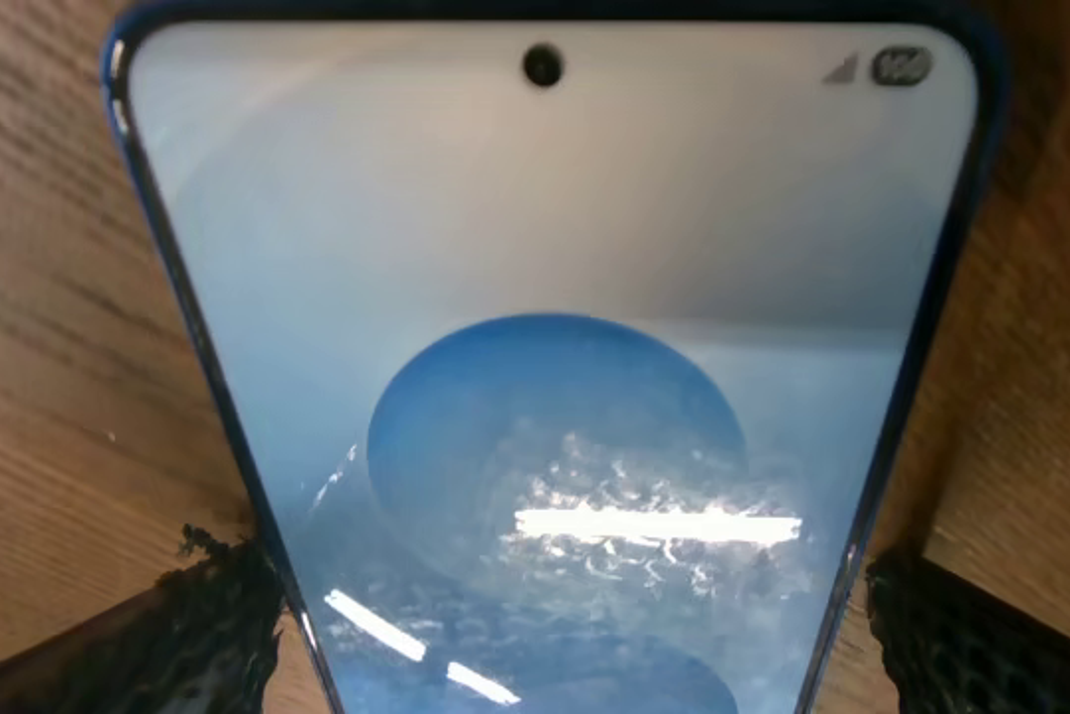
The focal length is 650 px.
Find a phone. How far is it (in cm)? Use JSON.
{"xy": [557, 235], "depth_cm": 6.1}
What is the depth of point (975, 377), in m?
0.079
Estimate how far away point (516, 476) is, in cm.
7.7
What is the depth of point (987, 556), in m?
0.098
